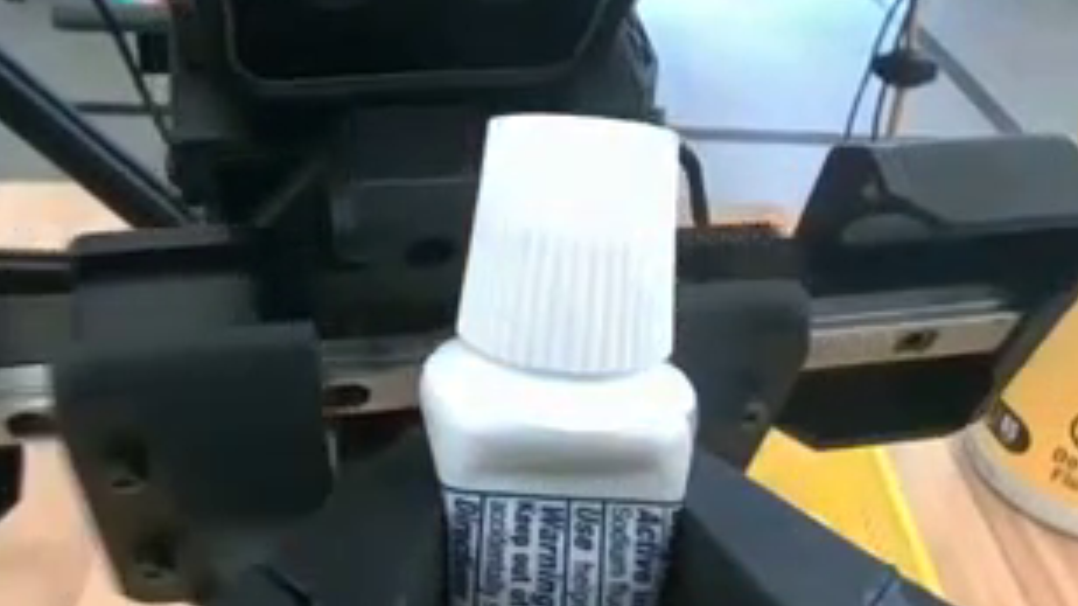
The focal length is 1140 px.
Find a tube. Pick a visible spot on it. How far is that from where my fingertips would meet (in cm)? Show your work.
Where the fingertips would meet: at (561, 471), depth ≈ 10.9 cm
Tube: at (561, 481), depth ≈ 8.6 cm
Ahead = object depth − fingertip depth = 8.6 − 10.9 = -2.3 cm
Right of the fingertips ≈ -0.2 cm
Down from the fingertips ≈ -0.3 cm
Straight-line distance = √(ahead² + right² + down²) = √((-2.3)² + (-0.2)² + (-0.3)²) = 2.3 cm
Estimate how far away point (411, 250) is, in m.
0.141
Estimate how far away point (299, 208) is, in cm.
14.3
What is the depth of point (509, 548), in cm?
8.8
